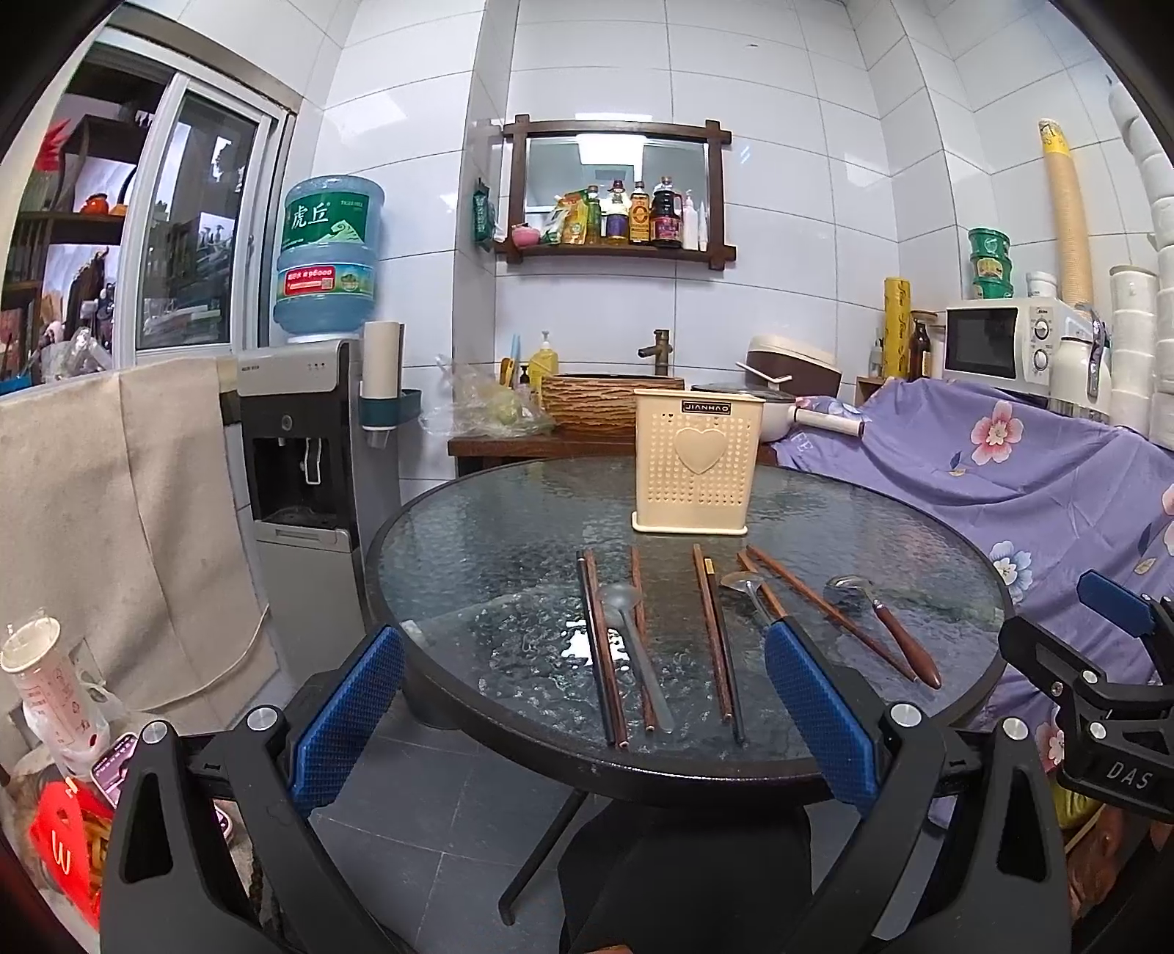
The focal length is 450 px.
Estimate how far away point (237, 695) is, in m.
0.782
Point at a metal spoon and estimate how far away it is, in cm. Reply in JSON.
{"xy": [621, 597], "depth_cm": 34.1}
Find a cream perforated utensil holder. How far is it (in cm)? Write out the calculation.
Location: (695, 439)
Endpoints: (636, 460), (755, 464)
Apparent span = sqrt((755 - 636)^2 + (464 - 460)^2) = 119 px
Actual span: about 13.2 cm
Depth = focal length * actual span / apparent span = 450 * 13.2 / 119 = 49.9 cm
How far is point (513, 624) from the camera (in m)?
0.320
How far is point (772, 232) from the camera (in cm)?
126.3
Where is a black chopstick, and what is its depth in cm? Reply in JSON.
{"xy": [719, 617], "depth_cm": 32.1}
